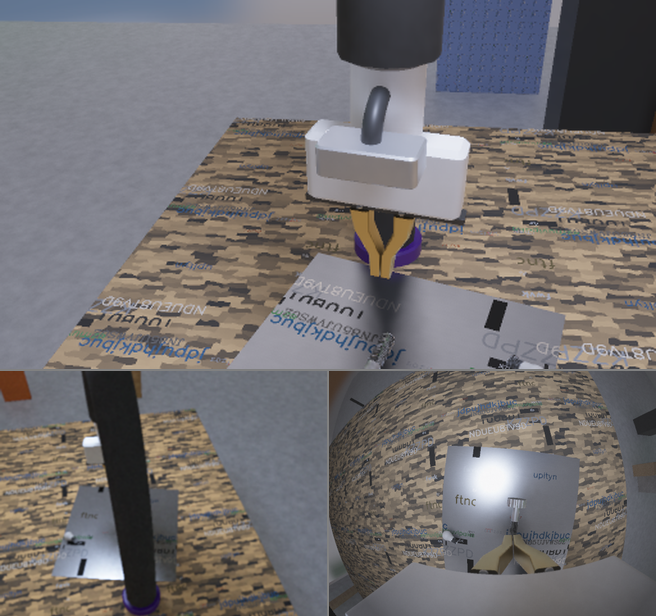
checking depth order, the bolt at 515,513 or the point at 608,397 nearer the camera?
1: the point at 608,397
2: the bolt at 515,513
2: the bolt at 515,513
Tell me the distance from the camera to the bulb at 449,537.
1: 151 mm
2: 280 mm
2: 280 mm
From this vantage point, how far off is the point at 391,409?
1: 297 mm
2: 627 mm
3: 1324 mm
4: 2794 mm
1: 297 mm
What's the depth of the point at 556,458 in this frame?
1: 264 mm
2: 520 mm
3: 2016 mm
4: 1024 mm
1: 264 mm
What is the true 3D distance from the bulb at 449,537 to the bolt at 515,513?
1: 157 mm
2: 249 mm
1: 157 mm
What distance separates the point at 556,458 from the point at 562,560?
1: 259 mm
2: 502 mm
1: 259 mm
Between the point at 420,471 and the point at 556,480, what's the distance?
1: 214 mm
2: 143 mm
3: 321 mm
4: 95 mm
3: 321 mm
